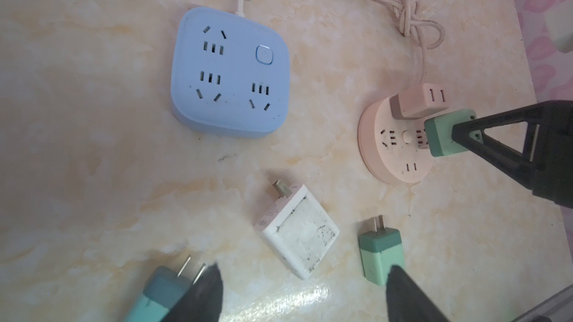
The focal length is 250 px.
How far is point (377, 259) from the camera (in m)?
0.247
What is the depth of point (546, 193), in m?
0.165
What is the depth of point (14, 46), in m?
0.172
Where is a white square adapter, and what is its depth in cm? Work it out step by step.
Position in the image: (295, 227)
Opposite edges: (271, 247), (320, 204)
Size in the image = sqrt((320 - 271)^2 + (247 - 204)^2) = 65 px
Real size ≈ 5.3 cm
Depth = focal length * real size / size in the image = 250 * 5.3 / 65 = 20.4 cm
